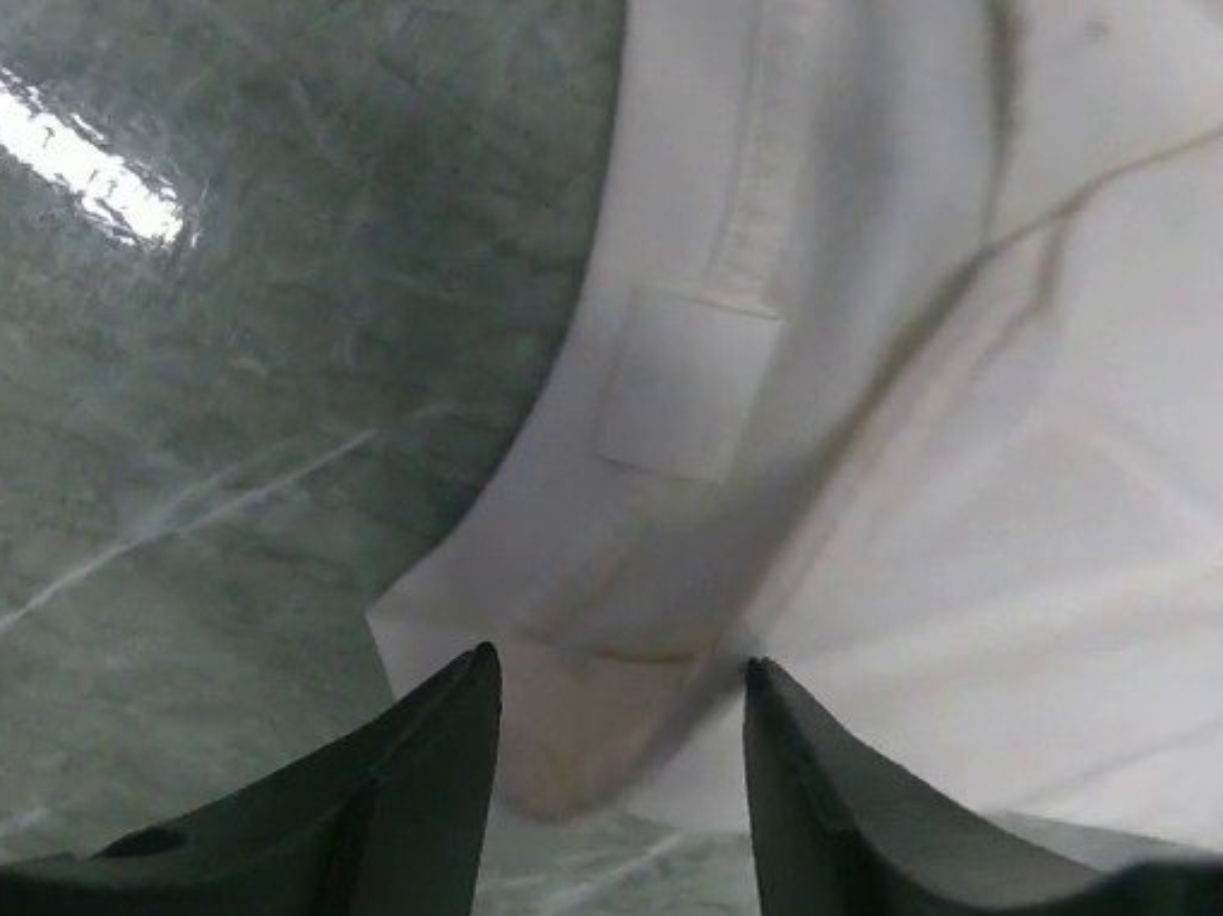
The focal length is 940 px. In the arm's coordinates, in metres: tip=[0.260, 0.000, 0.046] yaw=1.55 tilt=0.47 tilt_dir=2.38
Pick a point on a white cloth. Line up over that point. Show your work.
White cloth: pixel (1101, 570)
Going straight down, the gripper lands at: (572, 577)
Gap right in the image ~ 0.112 m
Gap up in the image ~ -0.013 m
Image right, in the arm's axes = (cos(yaw), sin(yaw)) = (cos(1.55), sin(1.55)) = (0.021, 1.000)
Image up, in the arm's axes = (-sin(yaw), cos(yaw)) = (-1.000, 0.021)
Move = gap right * image right + gap up * image up = 0.112 * (0.021, 1.000) + (-0.013) * (-1.000, 0.021) = (0.015, 0.112) m
Target = tip + move = (0.260, 0.000) + (0.015, 0.112) = (0.275, 0.112) m
Distance to move = sqrt(0.015**2 + 0.112**2) = 0.113 m
Already lined up (within 0.02 m)? 0.113 >= 0.02, so no
